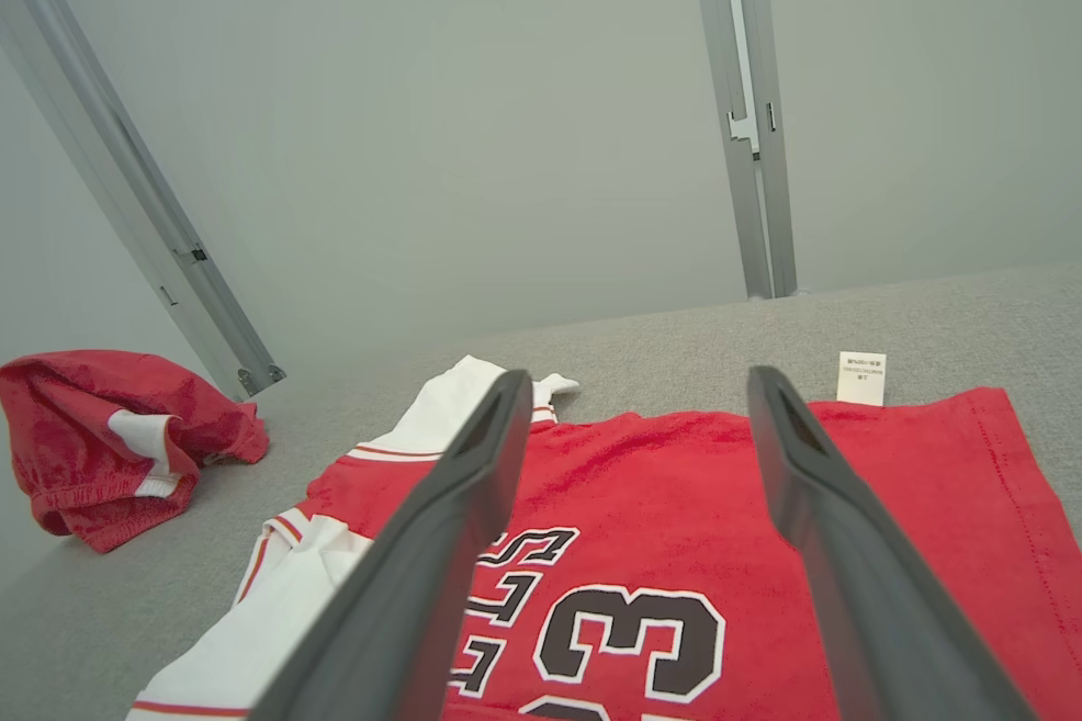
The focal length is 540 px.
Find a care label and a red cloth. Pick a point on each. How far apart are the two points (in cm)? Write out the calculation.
Care label: pixel (863, 367), depth ≈ 31.6 cm
Red cloth: pixel (106, 489), depth ≈ 40.1 cm
Difference in the image plane ≈ 54.4 cm
Depth difference = 40.1 − 31.6 = 8.5 cm
Total distance = √(difference in the image plane² + depth difference²) = √(54.4² + 8.5²) = 55.1 cm
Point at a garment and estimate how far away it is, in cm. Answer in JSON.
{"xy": [638, 630], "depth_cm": 23.2}
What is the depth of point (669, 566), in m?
0.25
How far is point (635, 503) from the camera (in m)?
0.29
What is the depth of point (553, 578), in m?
0.27
